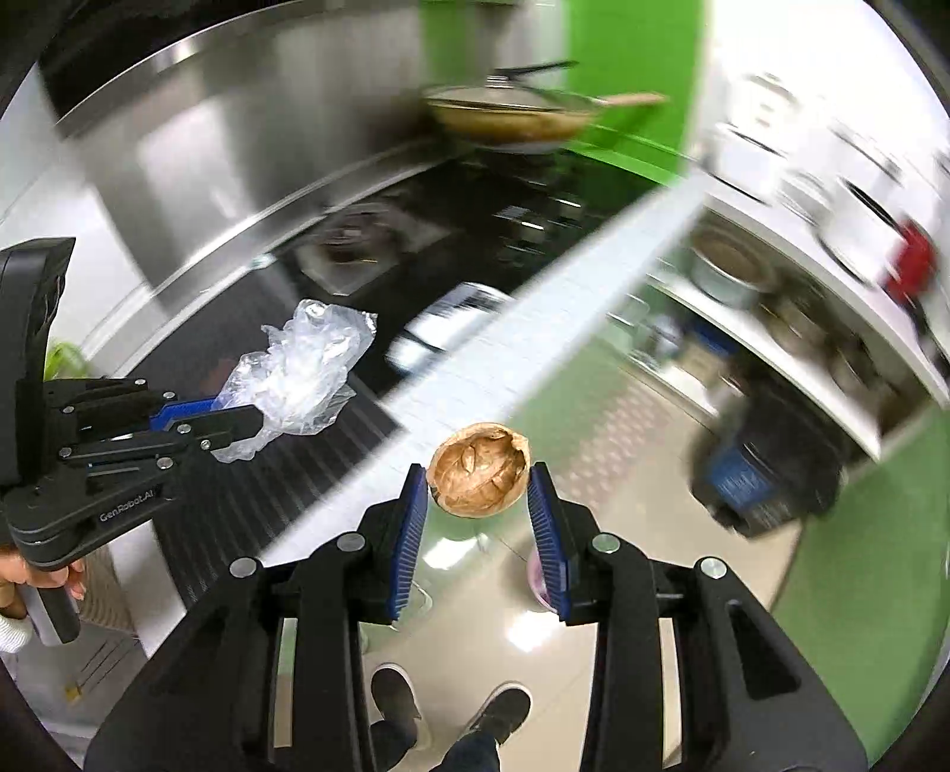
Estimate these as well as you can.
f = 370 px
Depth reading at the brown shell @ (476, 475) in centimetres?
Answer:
12.0
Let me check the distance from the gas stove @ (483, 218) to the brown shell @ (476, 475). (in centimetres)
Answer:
50.3
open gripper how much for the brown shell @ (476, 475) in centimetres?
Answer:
3.3
